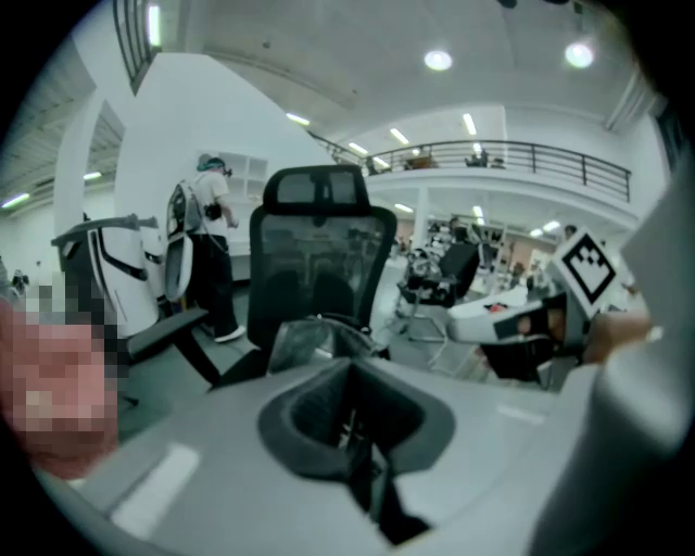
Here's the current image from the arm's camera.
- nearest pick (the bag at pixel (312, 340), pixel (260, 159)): The bag at pixel (312, 340).
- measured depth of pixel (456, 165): 3.48 m.
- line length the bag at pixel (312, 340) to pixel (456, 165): 5.48 m.
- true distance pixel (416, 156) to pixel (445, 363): 5.25 m.
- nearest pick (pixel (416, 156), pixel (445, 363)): Pixel (445, 363).
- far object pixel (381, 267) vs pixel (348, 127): Pixel (348, 127).
